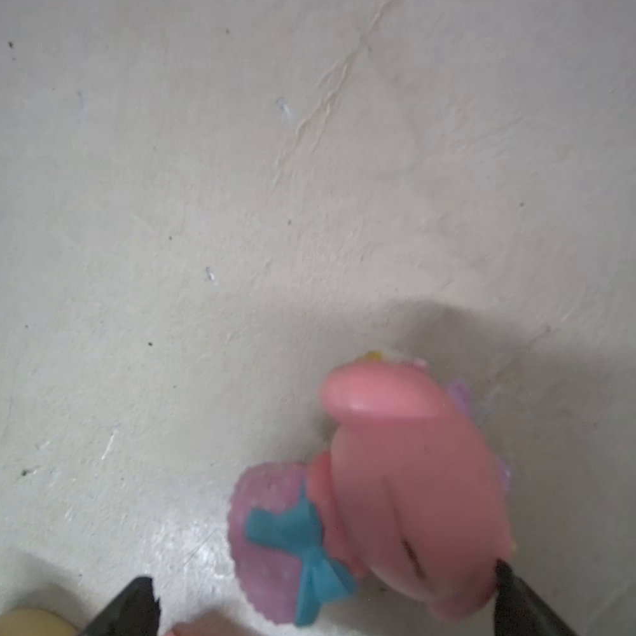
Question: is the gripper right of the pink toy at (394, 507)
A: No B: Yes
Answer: A

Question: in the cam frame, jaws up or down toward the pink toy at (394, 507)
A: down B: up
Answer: B

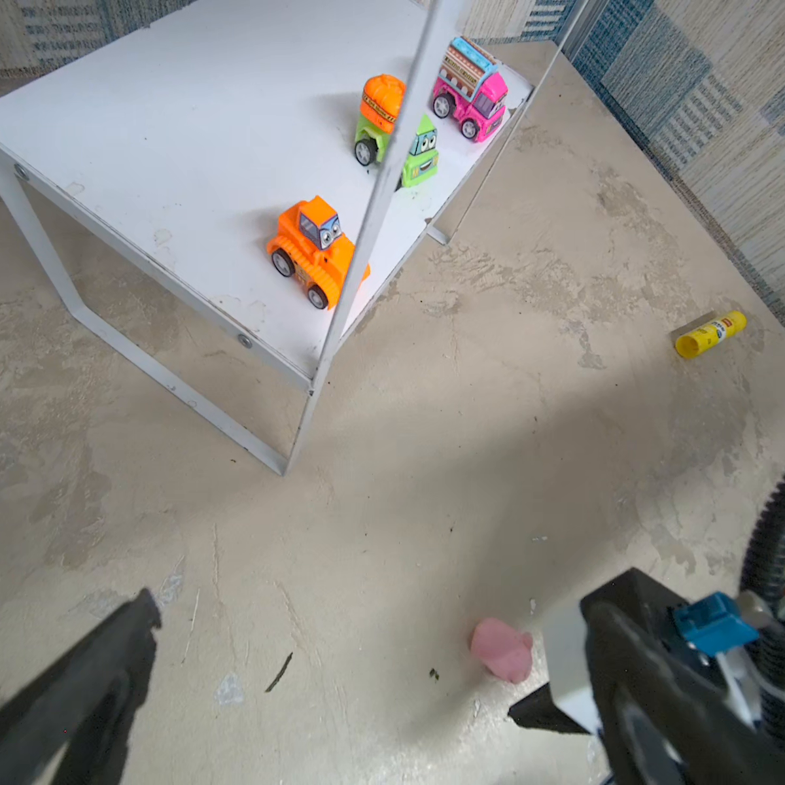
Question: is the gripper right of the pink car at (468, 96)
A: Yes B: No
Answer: B

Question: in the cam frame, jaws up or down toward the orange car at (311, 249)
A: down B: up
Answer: B

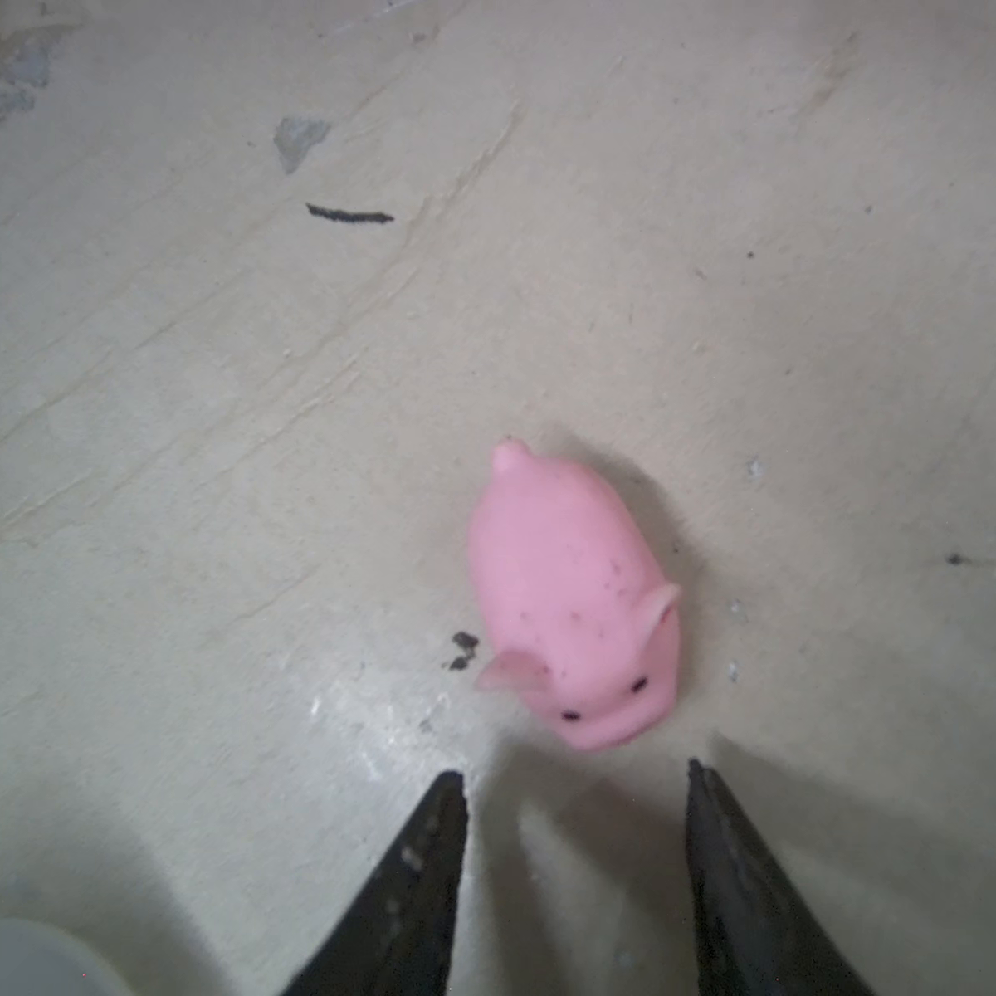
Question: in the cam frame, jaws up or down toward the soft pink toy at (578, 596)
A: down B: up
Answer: B

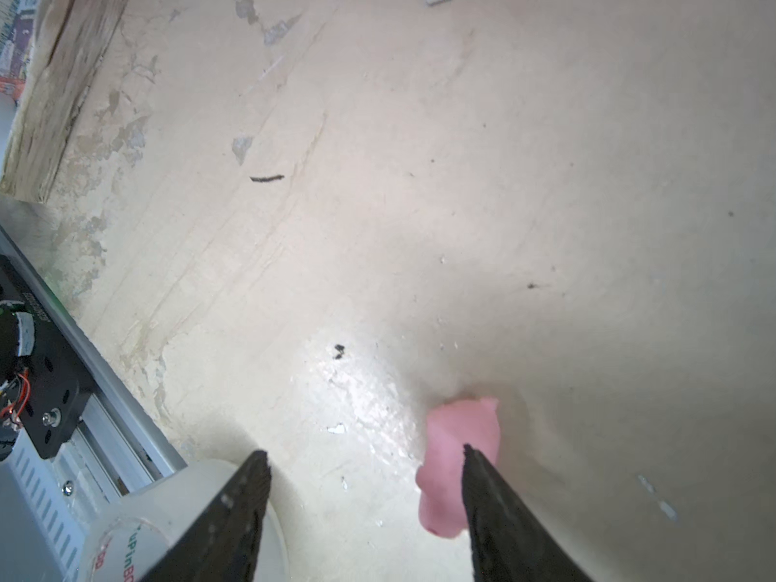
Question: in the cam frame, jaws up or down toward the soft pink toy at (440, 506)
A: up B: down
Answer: B

